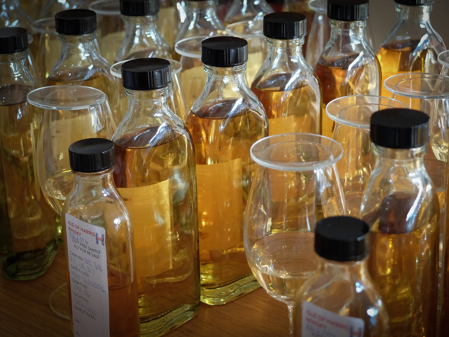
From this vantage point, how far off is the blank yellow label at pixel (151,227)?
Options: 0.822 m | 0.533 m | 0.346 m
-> 0.533 m
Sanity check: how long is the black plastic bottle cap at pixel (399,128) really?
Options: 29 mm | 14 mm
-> 29 mm
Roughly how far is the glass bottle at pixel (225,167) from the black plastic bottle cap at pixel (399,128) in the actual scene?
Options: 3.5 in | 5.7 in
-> 5.7 in
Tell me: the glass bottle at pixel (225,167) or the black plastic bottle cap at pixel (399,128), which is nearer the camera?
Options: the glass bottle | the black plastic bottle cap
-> the black plastic bottle cap
